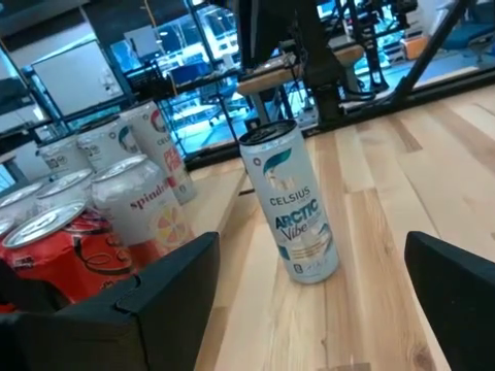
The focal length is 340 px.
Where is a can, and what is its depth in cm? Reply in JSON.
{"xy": [311, 242], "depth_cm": 30.6}
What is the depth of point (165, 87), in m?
3.19
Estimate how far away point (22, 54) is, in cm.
330.4
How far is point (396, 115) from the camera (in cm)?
65.7
